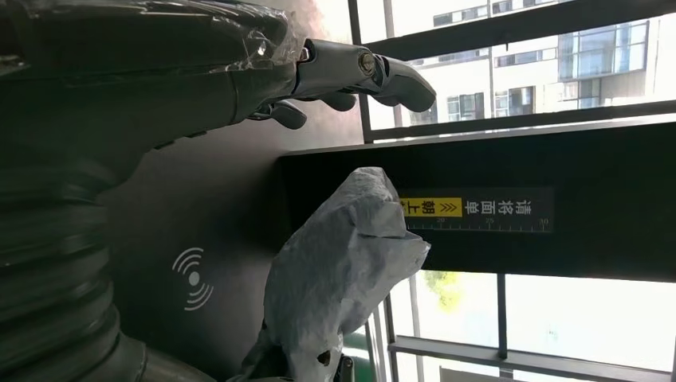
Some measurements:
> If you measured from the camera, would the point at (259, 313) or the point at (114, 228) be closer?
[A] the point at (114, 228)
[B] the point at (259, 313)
[A] the point at (114, 228)
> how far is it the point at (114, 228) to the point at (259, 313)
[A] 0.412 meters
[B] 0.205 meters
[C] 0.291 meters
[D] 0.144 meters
[B] 0.205 meters
